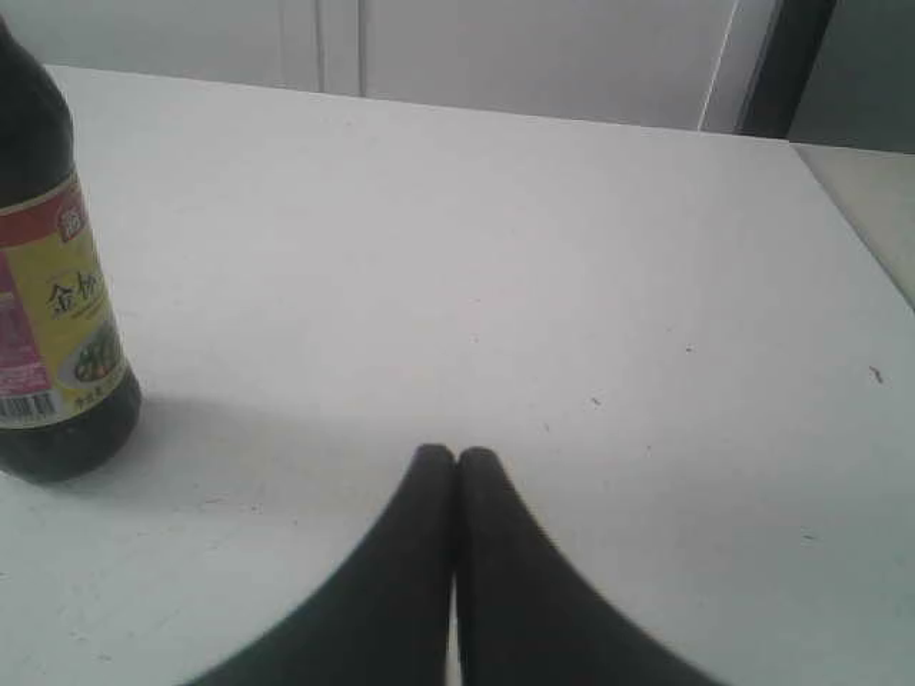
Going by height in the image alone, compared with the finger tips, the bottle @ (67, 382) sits higher.
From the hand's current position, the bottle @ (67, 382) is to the left.
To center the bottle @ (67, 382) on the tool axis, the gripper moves 6.0 inches left and 2.1 inches down.
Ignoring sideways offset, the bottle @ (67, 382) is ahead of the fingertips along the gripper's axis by 6.2 inches.
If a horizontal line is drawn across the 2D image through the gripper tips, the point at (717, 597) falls below it.
